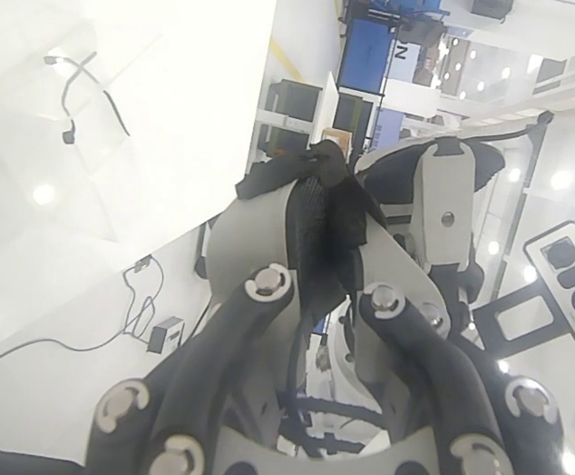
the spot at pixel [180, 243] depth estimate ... 2.22 m.
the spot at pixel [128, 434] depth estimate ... 0.08 m.
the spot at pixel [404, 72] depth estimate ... 5.53 m.
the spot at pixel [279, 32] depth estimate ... 2.98 m.
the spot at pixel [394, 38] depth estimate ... 5.35 m.
